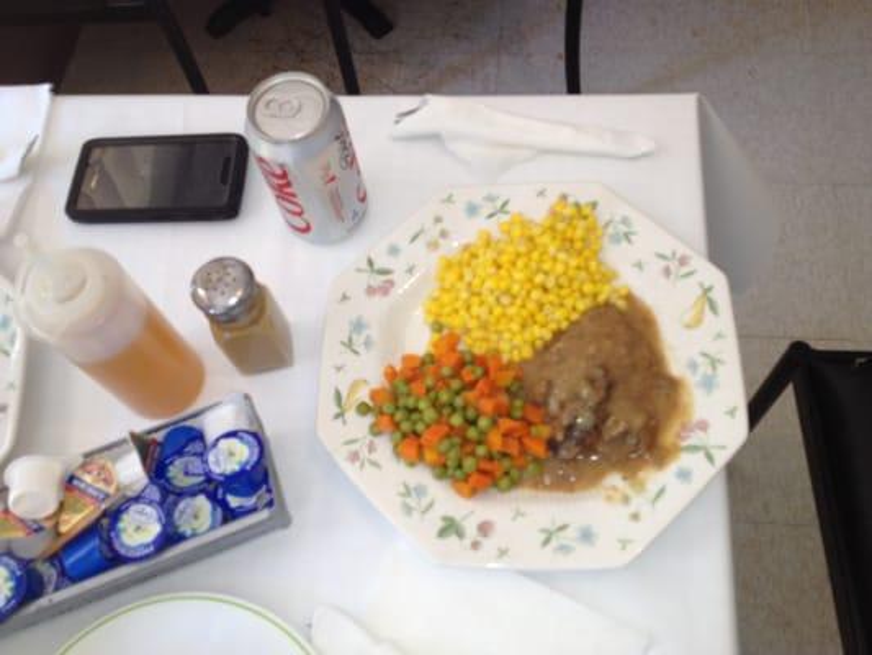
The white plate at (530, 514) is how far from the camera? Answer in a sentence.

The distance between the lens and the white plate at (530, 514) is 28.6 inches.

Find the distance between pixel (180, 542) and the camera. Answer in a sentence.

Relative to the camera, pixel (180, 542) sits at a depth of 27.8 inches.

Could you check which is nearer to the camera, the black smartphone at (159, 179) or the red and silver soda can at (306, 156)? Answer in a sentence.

Of the black smartphone at (159, 179) and the red and silver soda can at (306, 156), nearest the camera position is the red and silver soda can.

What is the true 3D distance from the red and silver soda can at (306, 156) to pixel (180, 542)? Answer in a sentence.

The Euclidean distance from the red and silver soda can at (306, 156) to pixel (180, 542) measures 9.5 inches.

